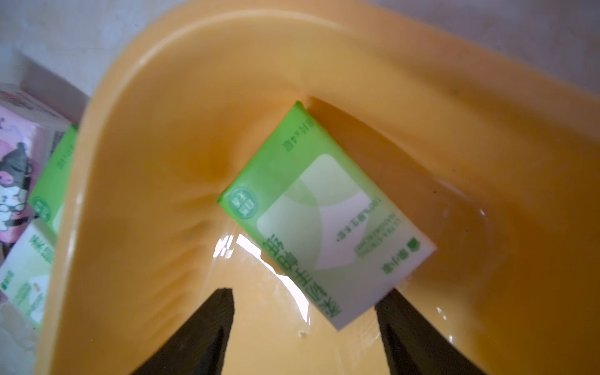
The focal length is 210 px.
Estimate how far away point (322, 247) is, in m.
0.080
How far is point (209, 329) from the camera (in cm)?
7.8
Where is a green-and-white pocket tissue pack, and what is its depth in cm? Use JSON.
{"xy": [319, 235], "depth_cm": 7.9}
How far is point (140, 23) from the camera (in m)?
0.115
